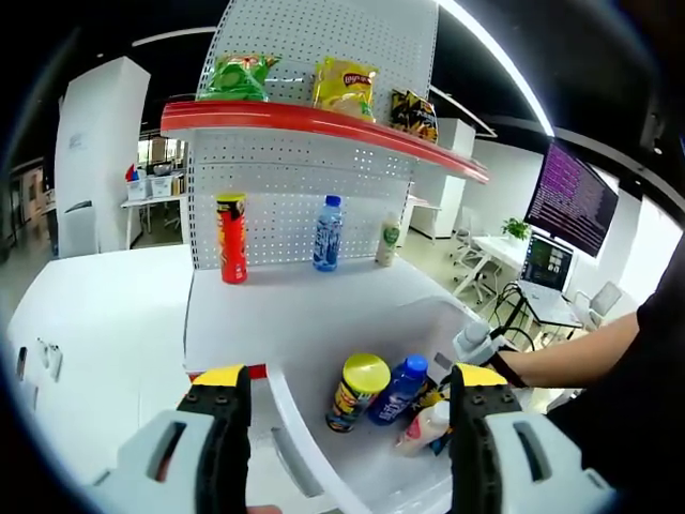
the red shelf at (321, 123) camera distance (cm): 26
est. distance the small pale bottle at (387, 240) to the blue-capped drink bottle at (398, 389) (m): 0.47
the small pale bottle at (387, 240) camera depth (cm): 70
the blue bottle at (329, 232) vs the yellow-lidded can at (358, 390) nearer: yellow-lidded can
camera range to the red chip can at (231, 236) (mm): 447
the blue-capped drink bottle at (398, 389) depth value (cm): 33
